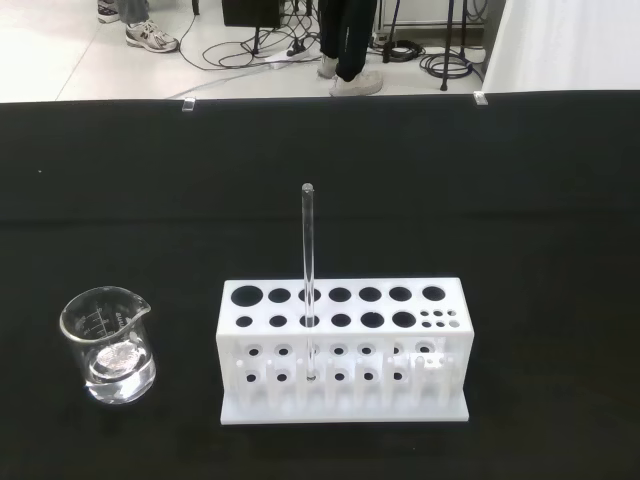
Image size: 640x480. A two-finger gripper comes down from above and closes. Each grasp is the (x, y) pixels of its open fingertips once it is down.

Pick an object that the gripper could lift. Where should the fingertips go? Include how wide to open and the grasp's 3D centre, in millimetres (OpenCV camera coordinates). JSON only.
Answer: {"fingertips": [[60, 351], [159, 315]], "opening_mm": 90, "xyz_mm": [-194, 84, 566]}

